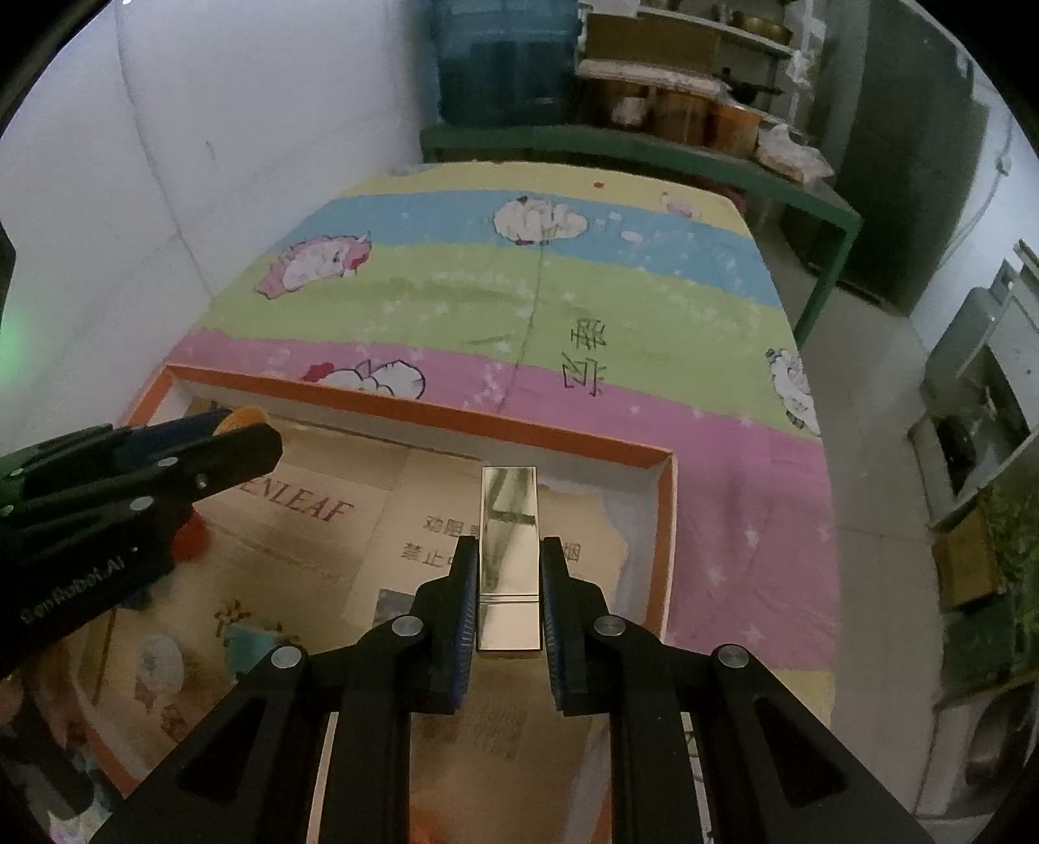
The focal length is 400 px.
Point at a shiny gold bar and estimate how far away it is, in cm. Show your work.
Location: (510, 552)
Edge pixels: (480, 559), (539, 559)
Size in the image = 539 - 480 = 59 px
Physical size ~ 1.7 cm
Distance from the camera = focal length * physical size / size in the image = 400 * 1.7 / 59 = 11.5 cm
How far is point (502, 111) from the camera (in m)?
0.511
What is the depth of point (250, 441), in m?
0.120
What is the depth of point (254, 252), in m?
0.329
